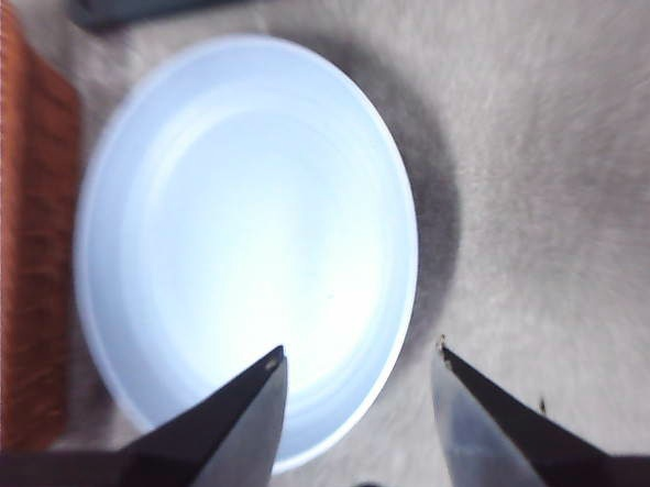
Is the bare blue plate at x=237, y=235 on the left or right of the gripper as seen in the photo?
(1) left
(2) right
(1)
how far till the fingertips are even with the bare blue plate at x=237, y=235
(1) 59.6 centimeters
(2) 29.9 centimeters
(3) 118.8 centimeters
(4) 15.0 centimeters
(4)
